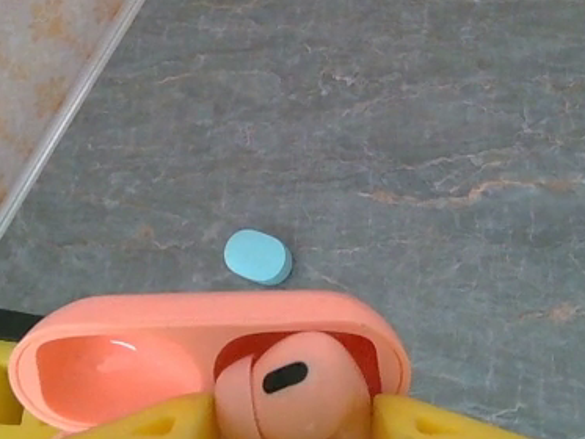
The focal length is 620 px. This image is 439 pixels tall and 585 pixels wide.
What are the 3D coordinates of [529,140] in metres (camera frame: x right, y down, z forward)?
(0.192, -0.065, 0.495)

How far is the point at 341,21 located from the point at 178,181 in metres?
0.23

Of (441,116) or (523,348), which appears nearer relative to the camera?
(523,348)

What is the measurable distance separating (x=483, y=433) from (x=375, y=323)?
20 millimetres

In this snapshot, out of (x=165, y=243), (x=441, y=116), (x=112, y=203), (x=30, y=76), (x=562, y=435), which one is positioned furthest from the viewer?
(x=30, y=76)

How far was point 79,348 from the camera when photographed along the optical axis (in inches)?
3.74

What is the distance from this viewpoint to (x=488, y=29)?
54.0cm

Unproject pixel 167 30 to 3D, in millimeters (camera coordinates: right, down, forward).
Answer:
(-142, -215, 686)

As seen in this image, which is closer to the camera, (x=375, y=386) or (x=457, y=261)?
(x=375, y=386)

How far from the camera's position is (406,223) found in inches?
20.11

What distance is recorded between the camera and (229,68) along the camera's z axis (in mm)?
633

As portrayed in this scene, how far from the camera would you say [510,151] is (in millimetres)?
498

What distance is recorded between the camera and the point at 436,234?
0.50 m

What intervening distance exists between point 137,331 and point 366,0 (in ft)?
1.86

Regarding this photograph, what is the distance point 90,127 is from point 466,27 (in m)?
0.41

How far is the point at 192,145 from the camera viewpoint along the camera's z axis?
61.9 centimetres

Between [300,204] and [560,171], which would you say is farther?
[300,204]

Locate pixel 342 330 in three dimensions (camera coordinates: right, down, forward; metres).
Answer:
(0.007, 0.016, 0.088)

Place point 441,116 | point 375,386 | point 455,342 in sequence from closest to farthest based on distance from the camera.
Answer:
1. point 375,386
2. point 455,342
3. point 441,116

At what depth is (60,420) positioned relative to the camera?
0.10 m

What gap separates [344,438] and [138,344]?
0.109ft

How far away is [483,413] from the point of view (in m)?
0.44

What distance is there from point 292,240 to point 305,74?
0.557ft
